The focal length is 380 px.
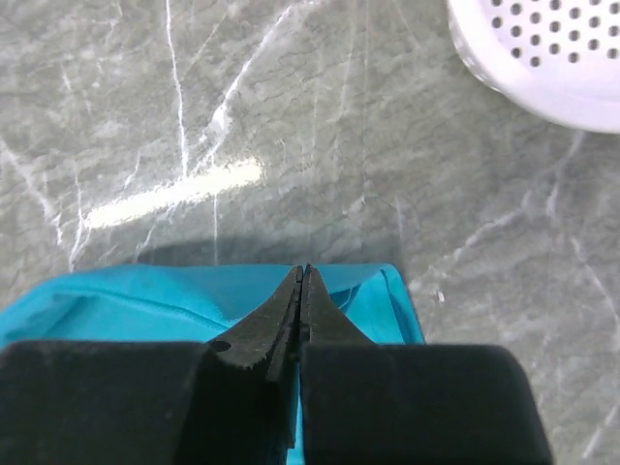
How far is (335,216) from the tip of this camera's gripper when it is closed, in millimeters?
106

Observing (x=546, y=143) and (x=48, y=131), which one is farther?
(x=48, y=131)

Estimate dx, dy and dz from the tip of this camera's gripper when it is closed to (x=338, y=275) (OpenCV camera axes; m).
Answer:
(0.019, 0.010, 0.091)

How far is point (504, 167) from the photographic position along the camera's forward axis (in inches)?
9.31

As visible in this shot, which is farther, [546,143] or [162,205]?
[162,205]

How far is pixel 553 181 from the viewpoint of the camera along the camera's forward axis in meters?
0.236

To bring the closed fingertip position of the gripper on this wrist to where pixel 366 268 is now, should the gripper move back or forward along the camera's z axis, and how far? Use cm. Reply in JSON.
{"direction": "forward", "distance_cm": 9.8}

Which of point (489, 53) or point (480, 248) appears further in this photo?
point (480, 248)

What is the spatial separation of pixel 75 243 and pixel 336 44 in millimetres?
224

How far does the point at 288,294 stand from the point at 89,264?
0.725 ft

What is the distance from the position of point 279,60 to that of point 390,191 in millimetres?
108

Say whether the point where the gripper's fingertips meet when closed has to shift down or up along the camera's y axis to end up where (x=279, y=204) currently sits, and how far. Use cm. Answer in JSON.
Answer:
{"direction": "up", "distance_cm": 3.5}

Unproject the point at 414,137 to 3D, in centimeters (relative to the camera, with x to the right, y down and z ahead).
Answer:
(6.0, -5.8, 23.8)

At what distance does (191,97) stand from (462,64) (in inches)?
6.70

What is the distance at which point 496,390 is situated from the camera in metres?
0.031

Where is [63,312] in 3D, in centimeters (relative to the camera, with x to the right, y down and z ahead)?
(-17.9, 5.8, 26.5)

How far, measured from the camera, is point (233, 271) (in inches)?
9.63

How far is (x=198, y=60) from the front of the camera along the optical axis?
0.240 m

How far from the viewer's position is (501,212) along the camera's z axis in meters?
0.241

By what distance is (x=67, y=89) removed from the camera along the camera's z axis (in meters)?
0.250

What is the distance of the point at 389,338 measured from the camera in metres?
0.258

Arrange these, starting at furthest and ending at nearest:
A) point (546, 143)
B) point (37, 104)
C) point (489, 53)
point (37, 104) > point (546, 143) > point (489, 53)

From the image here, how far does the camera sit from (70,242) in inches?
10.57

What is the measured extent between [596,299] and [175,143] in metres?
0.294

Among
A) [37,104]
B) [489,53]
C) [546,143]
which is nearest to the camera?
[489,53]

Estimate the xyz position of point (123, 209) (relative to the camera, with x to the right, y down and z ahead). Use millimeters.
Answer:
(-134, -14, 261)
